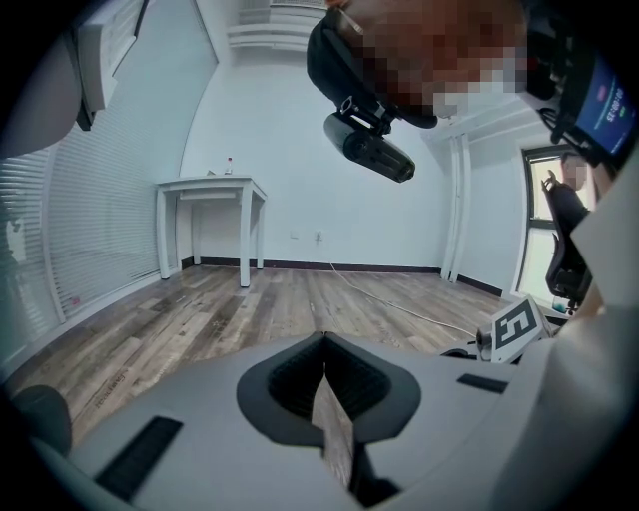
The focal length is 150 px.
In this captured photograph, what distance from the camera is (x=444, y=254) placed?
198.2cm

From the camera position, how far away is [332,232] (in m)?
1.64

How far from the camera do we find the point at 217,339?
481 mm

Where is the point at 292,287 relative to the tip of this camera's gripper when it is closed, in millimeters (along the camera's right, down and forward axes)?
(-230, 177, 1002)

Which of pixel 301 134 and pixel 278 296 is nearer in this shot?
pixel 278 296

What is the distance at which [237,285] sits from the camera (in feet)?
3.35

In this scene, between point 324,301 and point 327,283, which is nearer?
point 324,301

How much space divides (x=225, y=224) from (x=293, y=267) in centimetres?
87.4

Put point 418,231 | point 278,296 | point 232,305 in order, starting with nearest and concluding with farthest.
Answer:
point 232,305, point 278,296, point 418,231

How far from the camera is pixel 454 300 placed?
1.03 m

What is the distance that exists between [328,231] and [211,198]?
45.08 inches

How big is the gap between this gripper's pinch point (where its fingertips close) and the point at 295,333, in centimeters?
57.8

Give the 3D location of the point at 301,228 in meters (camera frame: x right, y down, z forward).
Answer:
(-0.217, -0.313, 1.570)

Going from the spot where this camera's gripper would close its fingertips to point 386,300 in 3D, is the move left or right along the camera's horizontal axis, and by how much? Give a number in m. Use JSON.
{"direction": "right", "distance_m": 0.463}

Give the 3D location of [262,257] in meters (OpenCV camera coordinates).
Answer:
(-0.619, 0.006, 1.510)

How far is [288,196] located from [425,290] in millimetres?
1664

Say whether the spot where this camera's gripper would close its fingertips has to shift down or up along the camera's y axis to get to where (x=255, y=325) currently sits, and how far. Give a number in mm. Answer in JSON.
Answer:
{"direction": "down", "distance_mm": 256}

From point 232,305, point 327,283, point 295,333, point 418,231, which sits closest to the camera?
point 295,333

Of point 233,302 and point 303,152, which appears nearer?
point 233,302

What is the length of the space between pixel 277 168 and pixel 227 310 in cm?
139.8

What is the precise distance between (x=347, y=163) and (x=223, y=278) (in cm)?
170.2

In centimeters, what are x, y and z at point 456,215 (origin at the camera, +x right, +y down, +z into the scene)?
(182.9, -57.6, 159.8)

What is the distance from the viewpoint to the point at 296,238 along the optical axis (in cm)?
158.1

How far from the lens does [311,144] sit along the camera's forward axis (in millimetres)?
1399

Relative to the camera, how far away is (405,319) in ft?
2.54

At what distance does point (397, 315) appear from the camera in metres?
0.81

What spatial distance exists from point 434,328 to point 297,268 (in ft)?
4.40
